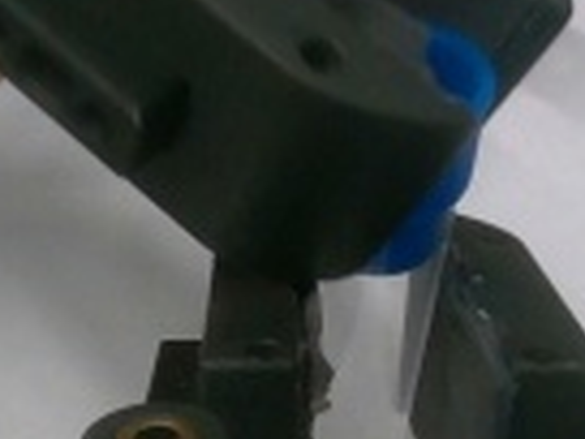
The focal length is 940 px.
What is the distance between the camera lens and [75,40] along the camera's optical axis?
9.5 centimetres

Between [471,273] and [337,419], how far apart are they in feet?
0.063

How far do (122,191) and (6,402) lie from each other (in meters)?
0.077

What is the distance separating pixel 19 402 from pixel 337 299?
16.9 centimetres

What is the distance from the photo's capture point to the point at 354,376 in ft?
0.287

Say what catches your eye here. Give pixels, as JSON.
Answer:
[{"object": "clear test tube", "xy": [397, 385]}]

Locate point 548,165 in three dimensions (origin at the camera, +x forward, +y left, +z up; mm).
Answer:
(290, -79, 16)

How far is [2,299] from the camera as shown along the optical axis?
253 millimetres

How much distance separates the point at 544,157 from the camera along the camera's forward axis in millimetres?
293

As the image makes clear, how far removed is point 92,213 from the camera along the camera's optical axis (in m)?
0.275

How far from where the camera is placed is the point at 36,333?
0.804 ft

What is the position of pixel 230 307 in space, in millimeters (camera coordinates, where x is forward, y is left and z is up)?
(81, 5, -8)

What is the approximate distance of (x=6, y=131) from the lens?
0.981 feet

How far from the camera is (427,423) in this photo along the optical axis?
0.095 metres
